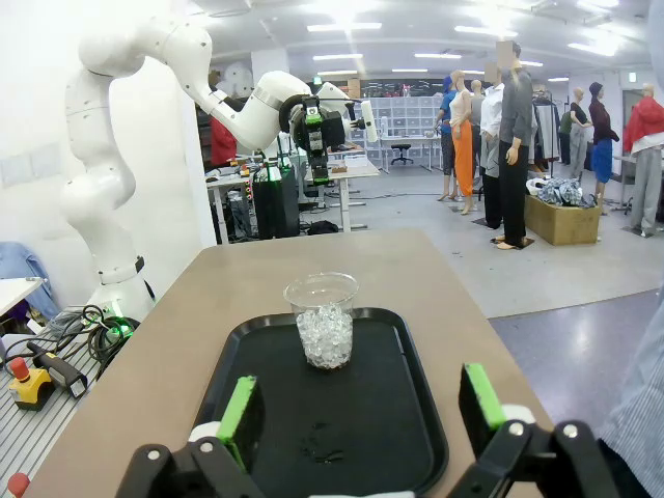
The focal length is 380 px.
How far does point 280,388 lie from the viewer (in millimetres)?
431

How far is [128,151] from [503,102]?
2.763 m

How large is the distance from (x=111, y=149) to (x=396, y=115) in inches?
223.00

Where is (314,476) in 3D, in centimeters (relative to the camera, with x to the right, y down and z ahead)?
(-0.9, 19.6, 30.6)

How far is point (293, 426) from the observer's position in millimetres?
370

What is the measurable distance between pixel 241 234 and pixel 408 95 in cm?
373.5

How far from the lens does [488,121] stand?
10.875 ft

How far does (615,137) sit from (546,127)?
3.069 feet

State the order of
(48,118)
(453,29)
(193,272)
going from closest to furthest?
(193,272)
(48,118)
(453,29)

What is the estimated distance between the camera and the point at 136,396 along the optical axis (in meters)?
0.432

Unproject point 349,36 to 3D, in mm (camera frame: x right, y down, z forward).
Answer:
(375, -3513, 5220)

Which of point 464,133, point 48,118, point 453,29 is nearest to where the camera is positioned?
point 48,118

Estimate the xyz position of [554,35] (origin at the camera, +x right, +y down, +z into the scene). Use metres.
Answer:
(3.466, -3.404, 4.234)

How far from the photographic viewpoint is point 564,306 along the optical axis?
2.182m

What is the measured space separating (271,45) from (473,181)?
12.275 ft

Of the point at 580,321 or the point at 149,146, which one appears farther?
the point at 580,321

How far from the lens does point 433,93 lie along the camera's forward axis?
5.600 meters

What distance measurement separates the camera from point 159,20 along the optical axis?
0.603m

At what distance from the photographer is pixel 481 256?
121.48 inches

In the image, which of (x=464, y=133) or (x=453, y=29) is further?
(x=453, y=29)

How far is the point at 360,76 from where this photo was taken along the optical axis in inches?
217.15

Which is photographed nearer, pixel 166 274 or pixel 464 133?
pixel 166 274

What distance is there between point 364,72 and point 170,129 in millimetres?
4670
